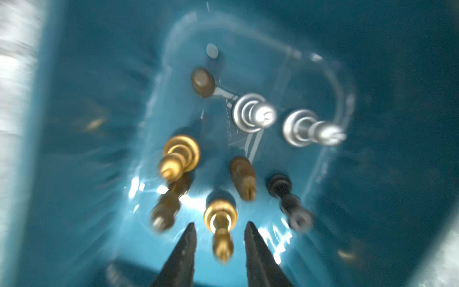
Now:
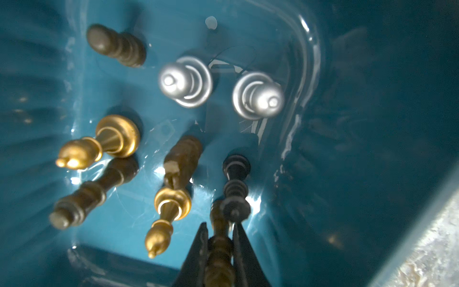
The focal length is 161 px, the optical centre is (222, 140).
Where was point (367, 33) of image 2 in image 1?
[393, 91]
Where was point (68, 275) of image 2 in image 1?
out of view
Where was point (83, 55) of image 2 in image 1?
[164, 85]
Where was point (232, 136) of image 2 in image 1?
[277, 159]
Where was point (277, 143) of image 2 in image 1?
[313, 167]
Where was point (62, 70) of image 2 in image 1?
[146, 95]
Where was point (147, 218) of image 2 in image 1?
hidden
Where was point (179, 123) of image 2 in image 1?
[232, 146]
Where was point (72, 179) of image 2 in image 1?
[130, 190]
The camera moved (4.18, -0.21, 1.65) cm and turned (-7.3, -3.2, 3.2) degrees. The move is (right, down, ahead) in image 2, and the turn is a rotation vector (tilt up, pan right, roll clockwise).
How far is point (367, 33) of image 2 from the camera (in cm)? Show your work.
In image 1: (393, 91)
Lens distortion: small, but non-square pixels can throw off triangulation
Estimated depth ≈ 6.4 cm
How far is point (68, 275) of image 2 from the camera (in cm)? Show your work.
In image 1: out of view, so can't triangulate
Estimated depth ≈ 12.2 cm
